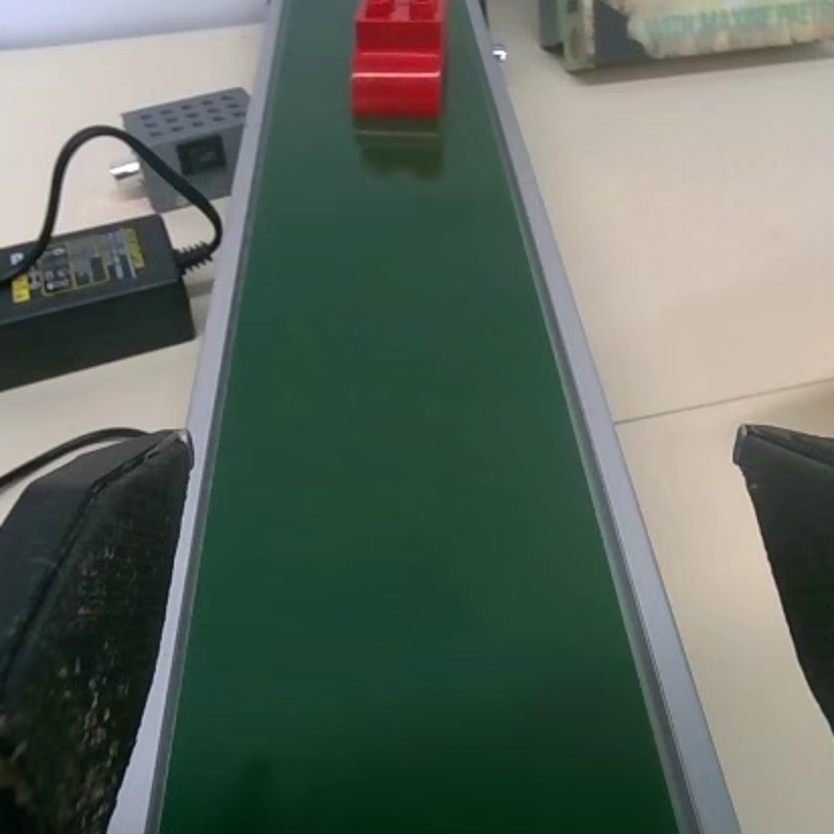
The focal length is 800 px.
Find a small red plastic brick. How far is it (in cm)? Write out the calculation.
Pixel: (397, 63)
Edge pixels: (354, 45), (443, 49)
Span in the image = sqrt((443 - 354)^2 + (49 - 45)^2) = 89 px
Physical span: about 3.4 cm
Depth = focal length * physical span / span in the image = 800 * 3.4 / 89 = 30.6 cm
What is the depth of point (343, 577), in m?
0.154
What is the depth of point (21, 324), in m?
0.299
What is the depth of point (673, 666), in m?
0.141
